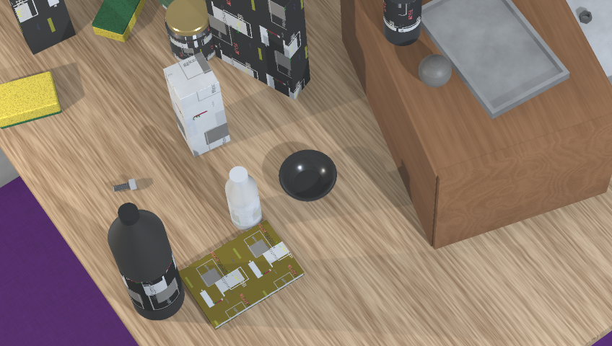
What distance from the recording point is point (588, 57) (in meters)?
2.176

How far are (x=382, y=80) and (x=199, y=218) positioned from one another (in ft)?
1.298

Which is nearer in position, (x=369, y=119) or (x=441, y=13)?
(x=441, y=13)

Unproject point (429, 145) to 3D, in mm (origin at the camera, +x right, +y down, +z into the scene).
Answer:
(191, -43, 2114)

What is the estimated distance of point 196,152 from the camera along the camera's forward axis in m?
2.400

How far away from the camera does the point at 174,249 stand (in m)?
2.327

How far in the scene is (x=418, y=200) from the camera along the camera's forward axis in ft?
7.475

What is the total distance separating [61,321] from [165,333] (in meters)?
0.836

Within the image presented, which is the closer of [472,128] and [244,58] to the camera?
[472,128]

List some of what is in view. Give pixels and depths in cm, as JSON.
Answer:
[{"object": "bowl", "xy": [307, 175], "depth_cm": 237.8}, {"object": "bolt", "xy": [125, 186], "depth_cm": 237.4}]

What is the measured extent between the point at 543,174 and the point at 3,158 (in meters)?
1.412

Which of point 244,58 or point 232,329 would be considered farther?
point 244,58

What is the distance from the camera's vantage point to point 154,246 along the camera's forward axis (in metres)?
2.063

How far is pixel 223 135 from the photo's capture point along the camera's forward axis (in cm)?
239.8

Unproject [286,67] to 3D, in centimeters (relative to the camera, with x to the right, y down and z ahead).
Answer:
(-3.4, -18.3, 237.3)

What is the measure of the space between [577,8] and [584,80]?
24.7 cm

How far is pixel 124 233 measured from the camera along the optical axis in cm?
203.6

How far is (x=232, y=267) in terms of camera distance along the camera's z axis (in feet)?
7.526
